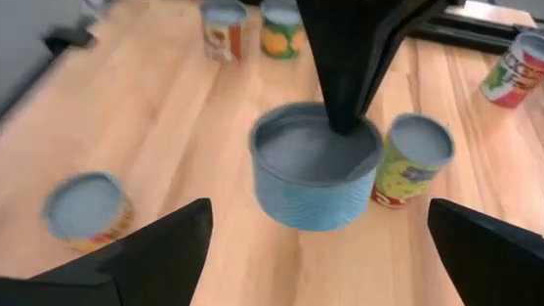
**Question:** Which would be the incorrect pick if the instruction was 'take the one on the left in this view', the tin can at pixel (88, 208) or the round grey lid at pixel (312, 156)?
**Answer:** the round grey lid

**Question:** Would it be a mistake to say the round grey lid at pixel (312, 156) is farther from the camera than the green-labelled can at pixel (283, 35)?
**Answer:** yes

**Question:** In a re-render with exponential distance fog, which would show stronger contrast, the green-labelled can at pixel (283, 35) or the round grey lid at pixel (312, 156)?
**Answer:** the round grey lid

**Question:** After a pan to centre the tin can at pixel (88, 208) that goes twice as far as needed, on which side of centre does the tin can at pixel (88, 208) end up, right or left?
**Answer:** right

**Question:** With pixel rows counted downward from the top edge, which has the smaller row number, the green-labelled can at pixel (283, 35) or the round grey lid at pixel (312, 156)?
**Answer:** the green-labelled can

